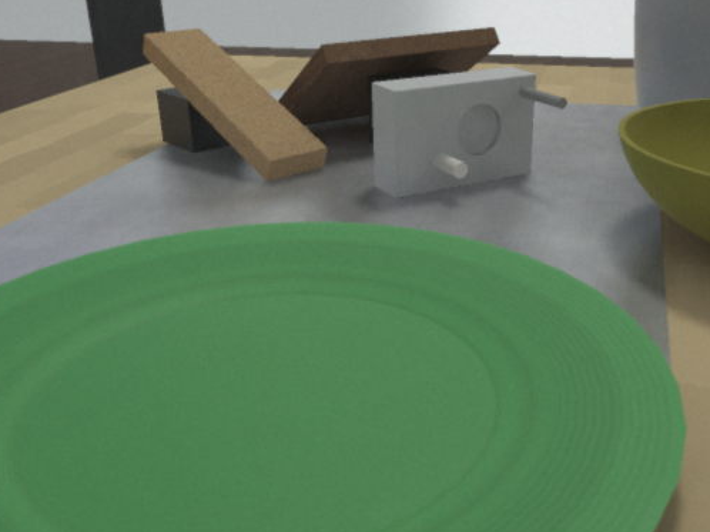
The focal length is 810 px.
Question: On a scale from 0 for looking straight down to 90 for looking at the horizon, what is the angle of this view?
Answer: About 66°.

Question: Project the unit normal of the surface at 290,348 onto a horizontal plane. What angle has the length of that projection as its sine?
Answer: About 0°.

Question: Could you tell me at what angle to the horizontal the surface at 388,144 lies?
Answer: About 90°.

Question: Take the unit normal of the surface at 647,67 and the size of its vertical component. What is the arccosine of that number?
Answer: About 83°.

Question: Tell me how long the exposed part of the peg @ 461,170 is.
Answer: About 1 in.

